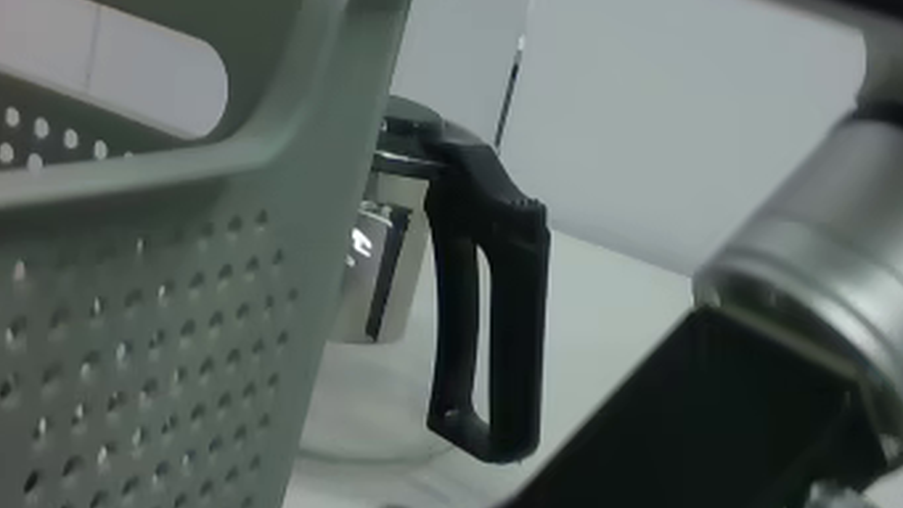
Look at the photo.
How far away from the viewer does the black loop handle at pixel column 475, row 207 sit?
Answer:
I'd estimate 54.0 centimeters.
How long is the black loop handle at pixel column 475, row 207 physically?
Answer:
It measures roughly 10.9 centimeters.
